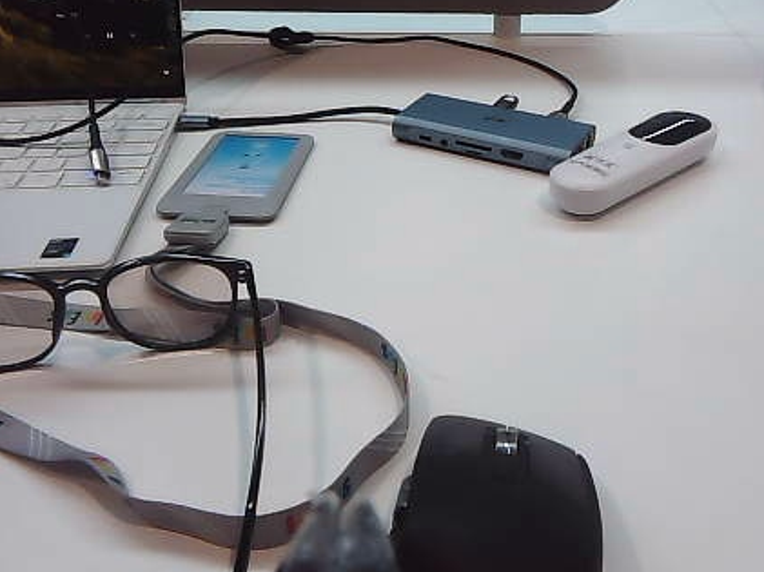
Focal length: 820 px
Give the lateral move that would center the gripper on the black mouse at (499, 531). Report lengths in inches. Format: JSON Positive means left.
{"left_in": -1.2}
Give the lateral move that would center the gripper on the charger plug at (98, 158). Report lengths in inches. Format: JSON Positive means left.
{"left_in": 7.3}
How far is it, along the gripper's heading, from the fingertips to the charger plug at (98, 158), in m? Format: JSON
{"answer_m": 0.360}
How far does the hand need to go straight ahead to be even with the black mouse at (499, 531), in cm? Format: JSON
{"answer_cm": 7.9}
